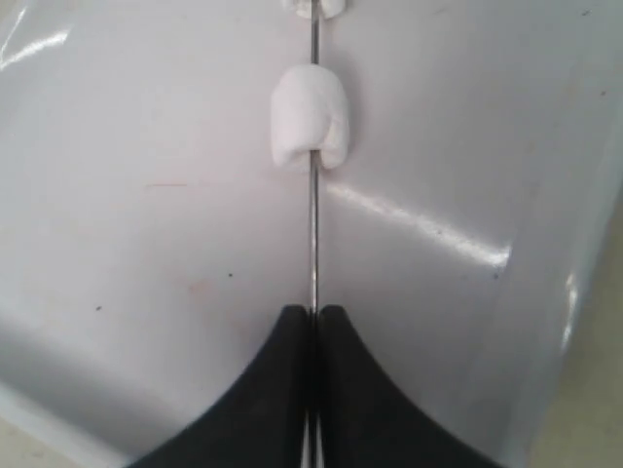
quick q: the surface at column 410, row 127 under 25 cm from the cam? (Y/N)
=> Y
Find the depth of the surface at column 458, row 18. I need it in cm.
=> ~16 cm
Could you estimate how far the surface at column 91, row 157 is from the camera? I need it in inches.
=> ~6 in
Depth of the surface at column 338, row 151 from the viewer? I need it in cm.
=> ~13 cm
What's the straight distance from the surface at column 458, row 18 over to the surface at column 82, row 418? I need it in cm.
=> ~16 cm
